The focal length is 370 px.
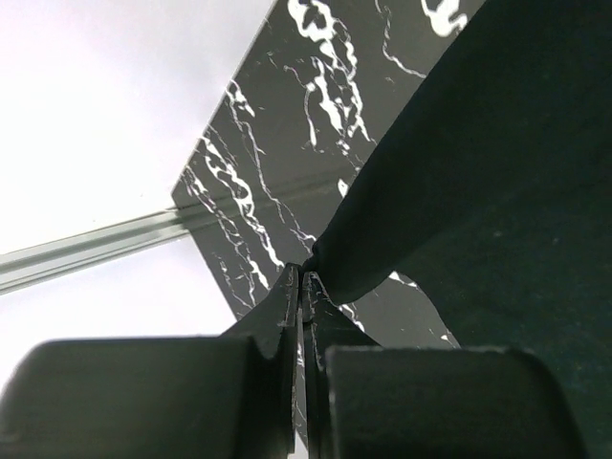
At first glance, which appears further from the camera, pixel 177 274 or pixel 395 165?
pixel 177 274

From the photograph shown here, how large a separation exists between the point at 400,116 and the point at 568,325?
14.7 centimetres

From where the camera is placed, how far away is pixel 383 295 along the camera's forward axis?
26.1cm

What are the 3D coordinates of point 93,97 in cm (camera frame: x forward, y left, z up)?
(24.7, 14.3, 9.1)

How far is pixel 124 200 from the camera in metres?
0.392

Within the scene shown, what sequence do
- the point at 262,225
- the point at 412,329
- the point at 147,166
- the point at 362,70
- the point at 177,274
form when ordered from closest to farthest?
1. the point at 362,70
2. the point at 412,329
3. the point at 262,225
4. the point at 147,166
5. the point at 177,274

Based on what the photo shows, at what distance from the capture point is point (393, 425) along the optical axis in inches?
1.18

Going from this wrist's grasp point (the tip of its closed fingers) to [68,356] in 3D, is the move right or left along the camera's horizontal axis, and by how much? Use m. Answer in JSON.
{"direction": "left", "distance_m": 0.020}

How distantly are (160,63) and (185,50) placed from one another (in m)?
0.019

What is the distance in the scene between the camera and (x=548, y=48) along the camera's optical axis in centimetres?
16.6

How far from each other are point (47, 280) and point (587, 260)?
449mm

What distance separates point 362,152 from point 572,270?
0.133 m

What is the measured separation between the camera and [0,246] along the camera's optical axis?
0.341 meters

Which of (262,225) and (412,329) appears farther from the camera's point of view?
(262,225)

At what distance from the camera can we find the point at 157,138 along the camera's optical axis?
1.072ft

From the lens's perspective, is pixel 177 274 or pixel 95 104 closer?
pixel 95 104

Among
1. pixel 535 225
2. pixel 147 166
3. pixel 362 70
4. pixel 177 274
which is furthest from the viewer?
pixel 177 274

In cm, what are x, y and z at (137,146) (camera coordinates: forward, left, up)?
(32.1, 14.8, 7.5)

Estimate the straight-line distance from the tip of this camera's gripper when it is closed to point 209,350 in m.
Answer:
0.116

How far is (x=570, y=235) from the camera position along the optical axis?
184 millimetres

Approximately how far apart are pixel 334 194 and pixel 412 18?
118 mm

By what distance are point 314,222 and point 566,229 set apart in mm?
162

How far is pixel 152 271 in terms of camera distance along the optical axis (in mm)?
444

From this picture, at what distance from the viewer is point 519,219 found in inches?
7.77

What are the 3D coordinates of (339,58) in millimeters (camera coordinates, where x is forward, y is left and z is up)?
(233, -20, 110)

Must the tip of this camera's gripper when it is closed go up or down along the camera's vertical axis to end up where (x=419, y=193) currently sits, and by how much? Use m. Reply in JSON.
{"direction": "up", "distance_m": 0.043}

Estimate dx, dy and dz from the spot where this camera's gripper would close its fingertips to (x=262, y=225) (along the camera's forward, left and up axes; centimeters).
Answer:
(18.4, 3.8, 2.6)
